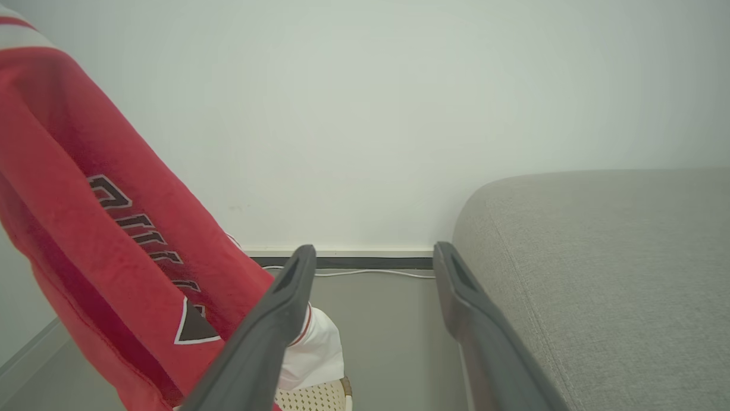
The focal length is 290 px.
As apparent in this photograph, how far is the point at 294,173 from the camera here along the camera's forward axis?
0.744 meters

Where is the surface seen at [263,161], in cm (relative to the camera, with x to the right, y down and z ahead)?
(-25.1, -10.9, 73.7)

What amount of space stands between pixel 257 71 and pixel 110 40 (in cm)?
33.1

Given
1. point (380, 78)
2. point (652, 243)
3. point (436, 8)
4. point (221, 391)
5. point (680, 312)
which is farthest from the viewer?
point (380, 78)

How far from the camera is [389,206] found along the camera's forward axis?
75.9cm

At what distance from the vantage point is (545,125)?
61.4cm

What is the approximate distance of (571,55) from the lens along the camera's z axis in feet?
1.786

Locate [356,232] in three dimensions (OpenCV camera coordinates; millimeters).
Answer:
(-27, 73, 811)

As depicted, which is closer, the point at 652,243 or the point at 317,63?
the point at 652,243

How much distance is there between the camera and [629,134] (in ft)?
1.957

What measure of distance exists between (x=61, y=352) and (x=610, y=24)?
4.518ft

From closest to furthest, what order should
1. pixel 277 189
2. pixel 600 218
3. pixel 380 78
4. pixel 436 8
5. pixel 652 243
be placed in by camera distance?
pixel 652 243, pixel 600 218, pixel 436 8, pixel 380 78, pixel 277 189

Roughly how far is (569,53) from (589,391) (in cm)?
58.0

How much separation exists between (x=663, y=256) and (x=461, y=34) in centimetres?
47.6

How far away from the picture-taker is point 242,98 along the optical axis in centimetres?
66.8

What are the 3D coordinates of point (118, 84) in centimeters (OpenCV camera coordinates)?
(-56.6, -27.7, 68.2)

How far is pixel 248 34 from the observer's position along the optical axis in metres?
0.604

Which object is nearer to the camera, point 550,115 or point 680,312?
point 680,312

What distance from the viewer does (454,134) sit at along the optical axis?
0.648 metres

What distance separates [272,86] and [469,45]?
0.405 meters

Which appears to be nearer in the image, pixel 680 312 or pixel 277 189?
pixel 680 312

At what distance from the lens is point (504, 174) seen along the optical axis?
0.679 metres

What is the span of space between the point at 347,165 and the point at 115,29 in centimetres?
56.4
